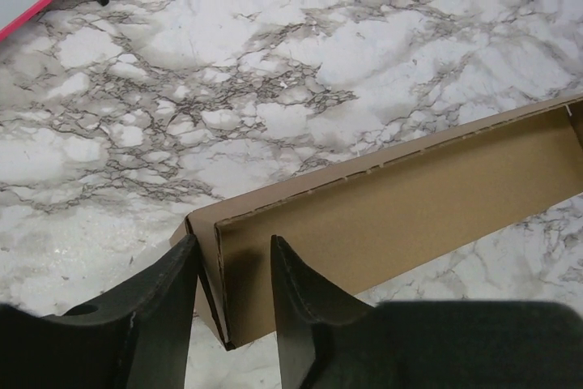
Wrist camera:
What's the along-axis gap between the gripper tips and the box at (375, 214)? approximately 26 millimeters
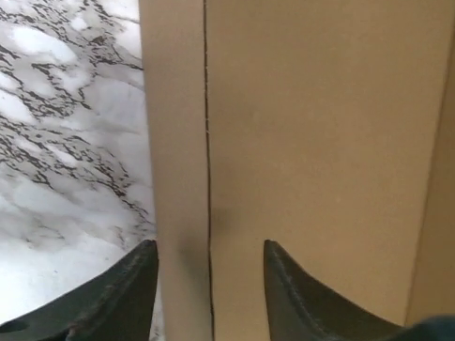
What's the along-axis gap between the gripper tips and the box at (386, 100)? approximately 98 millimeters
